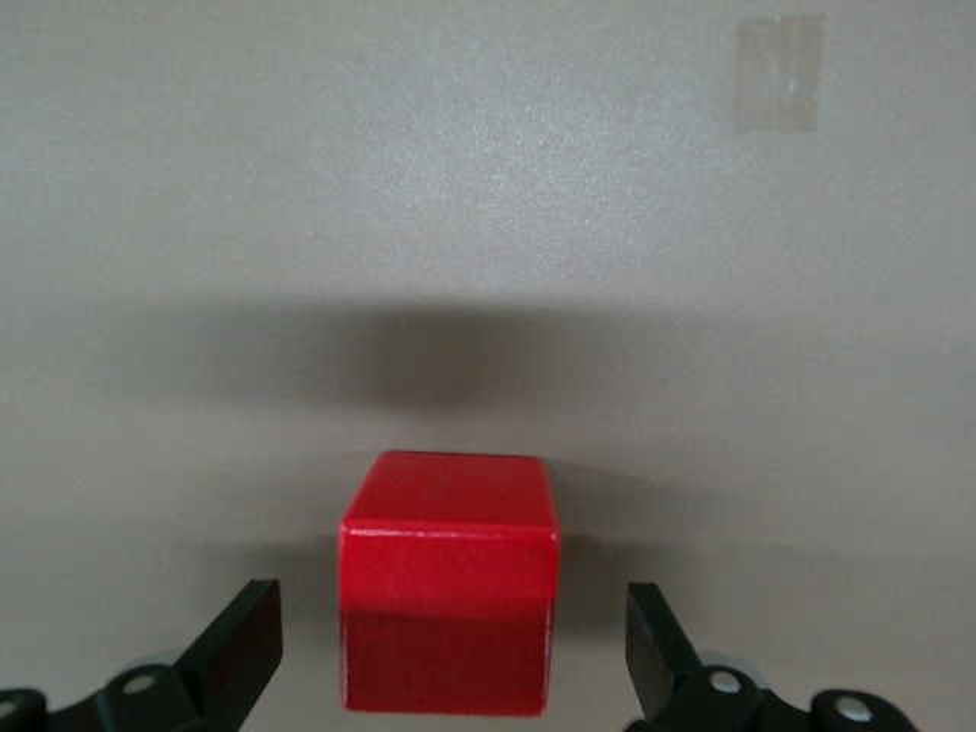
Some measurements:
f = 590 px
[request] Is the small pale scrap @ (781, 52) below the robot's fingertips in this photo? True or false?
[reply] False
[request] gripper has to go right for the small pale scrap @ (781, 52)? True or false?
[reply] True
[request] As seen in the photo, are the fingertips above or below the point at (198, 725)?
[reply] Above
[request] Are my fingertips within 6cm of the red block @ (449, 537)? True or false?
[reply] True
